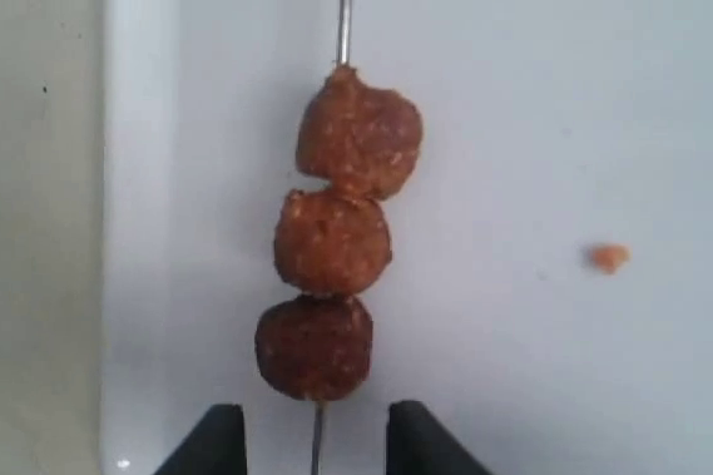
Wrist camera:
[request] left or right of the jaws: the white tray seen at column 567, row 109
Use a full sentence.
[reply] The side of the gripper that the white tray seen at column 567, row 109 is on is the right.
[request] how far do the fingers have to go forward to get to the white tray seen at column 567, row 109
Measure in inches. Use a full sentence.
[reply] Along the tool axis, the white tray seen at column 567, row 109 sits beyond the tool tip by 0.6 inches.
